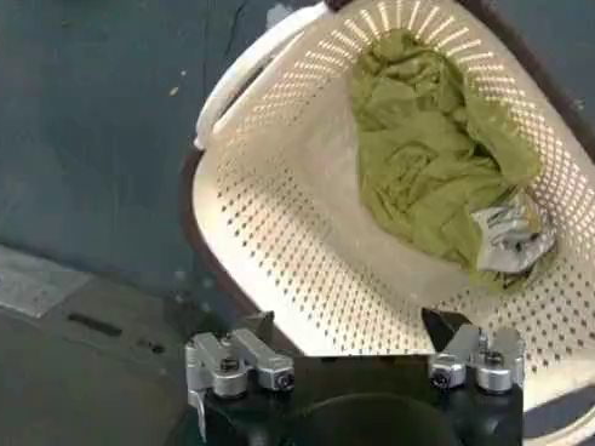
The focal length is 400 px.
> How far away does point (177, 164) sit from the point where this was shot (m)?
0.672 metres
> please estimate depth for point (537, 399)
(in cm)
36.6 centimetres
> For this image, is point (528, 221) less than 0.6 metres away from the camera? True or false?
true
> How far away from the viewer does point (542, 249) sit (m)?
0.443 metres
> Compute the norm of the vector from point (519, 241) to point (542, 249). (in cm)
2.6 centimetres
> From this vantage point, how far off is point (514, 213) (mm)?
447 millimetres
